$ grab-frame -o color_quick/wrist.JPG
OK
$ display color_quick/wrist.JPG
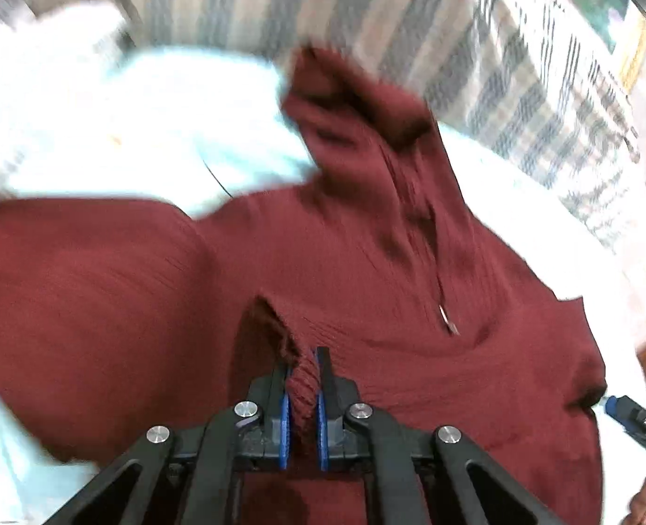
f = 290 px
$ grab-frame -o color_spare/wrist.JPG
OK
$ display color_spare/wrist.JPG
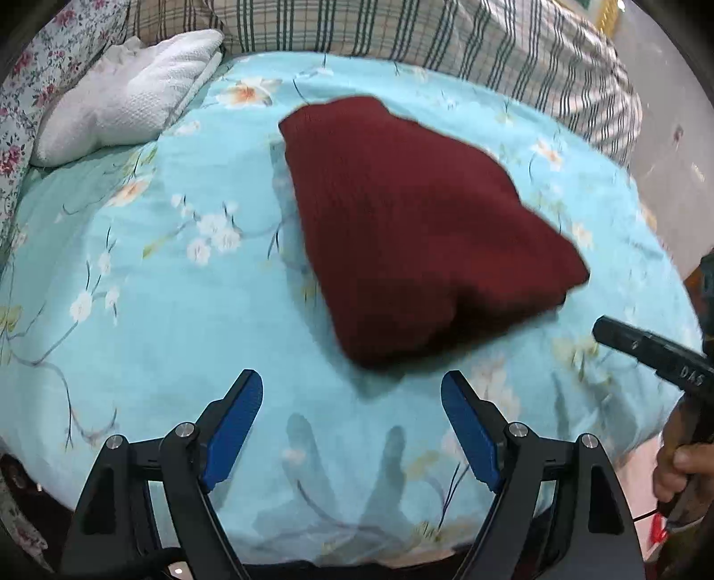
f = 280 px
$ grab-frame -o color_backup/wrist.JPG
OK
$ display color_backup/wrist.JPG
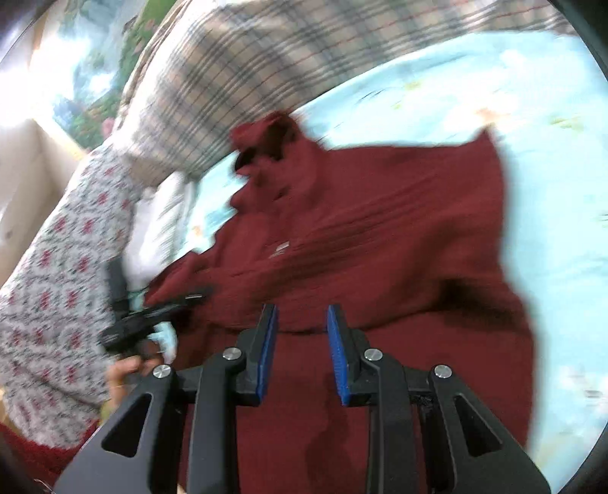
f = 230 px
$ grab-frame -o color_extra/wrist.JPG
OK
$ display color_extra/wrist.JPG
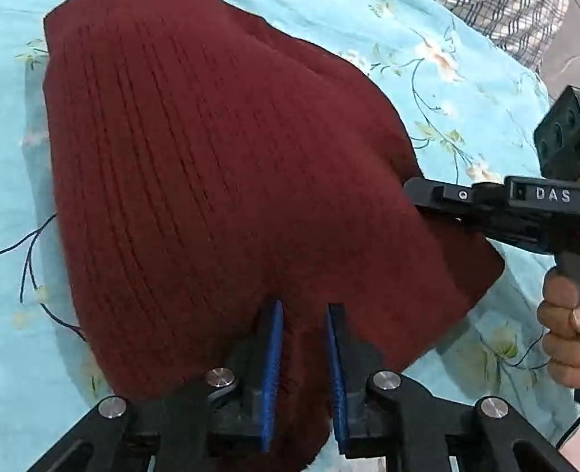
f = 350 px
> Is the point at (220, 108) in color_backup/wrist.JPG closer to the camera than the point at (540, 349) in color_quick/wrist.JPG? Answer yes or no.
no
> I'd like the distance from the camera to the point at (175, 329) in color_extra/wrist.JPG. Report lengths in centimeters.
11 centimeters
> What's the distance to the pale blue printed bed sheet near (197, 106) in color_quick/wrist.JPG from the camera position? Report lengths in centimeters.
25 centimeters
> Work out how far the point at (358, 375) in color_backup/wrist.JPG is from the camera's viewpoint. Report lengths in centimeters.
7 centimeters
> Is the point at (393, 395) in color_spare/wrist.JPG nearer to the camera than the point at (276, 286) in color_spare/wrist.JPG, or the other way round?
the point at (393, 395) in color_spare/wrist.JPG
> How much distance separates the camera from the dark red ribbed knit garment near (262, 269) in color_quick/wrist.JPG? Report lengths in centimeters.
16 centimeters
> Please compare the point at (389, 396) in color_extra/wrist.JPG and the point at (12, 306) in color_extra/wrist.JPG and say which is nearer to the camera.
the point at (389, 396) in color_extra/wrist.JPG
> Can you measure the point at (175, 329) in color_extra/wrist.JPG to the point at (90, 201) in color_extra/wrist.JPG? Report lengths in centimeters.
5 centimeters
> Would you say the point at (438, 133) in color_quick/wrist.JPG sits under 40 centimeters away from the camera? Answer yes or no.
yes
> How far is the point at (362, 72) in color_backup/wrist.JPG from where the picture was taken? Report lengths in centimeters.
31 centimeters
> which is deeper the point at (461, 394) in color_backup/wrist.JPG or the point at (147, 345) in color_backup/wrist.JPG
the point at (147, 345) in color_backup/wrist.JPG
